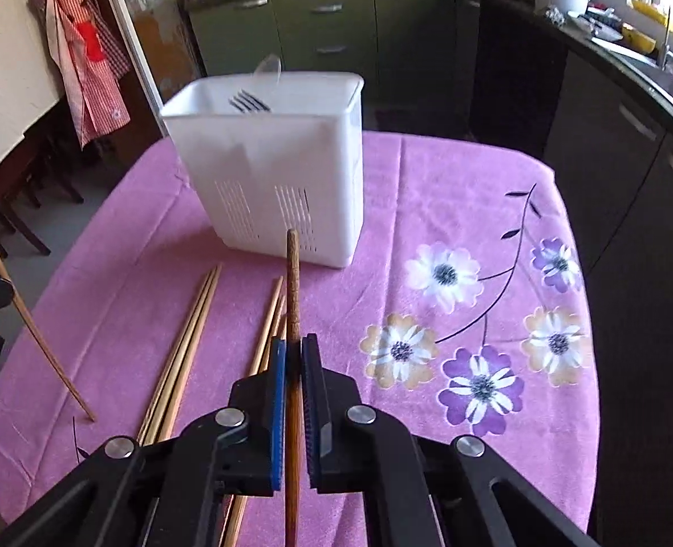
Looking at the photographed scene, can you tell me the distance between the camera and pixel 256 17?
4.181 feet

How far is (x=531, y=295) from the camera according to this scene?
28.6cm

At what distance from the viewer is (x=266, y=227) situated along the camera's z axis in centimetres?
29.1

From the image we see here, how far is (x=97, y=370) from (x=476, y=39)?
1.65 metres

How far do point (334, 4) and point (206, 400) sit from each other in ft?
5.45

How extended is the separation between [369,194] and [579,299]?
24.5 centimetres

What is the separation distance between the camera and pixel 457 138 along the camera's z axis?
1584 mm

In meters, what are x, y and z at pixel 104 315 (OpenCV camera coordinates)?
(-0.231, 0.045, 0.297)

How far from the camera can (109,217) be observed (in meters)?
0.39

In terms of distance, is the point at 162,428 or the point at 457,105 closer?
the point at 162,428

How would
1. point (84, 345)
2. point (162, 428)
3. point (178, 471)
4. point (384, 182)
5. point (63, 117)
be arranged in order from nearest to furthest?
point (178, 471) → point (162, 428) → point (84, 345) → point (384, 182) → point (63, 117)

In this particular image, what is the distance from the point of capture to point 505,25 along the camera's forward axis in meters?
0.91

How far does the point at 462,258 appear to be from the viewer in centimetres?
31.5

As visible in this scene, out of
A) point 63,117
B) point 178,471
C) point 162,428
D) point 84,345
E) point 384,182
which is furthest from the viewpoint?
point 63,117

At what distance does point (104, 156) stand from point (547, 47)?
2.29 m

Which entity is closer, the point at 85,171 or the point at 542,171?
the point at 542,171

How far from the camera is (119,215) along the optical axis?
38.6cm

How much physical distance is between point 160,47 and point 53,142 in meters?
0.97

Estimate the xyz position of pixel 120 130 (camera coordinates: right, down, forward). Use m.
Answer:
(-0.838, -0.569, 1.112)

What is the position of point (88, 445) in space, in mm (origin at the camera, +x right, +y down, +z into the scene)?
(-205, 152, 218)

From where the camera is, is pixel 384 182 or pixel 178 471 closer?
pixel 178 471

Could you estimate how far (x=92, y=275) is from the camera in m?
0.33

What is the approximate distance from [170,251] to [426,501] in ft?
1.15
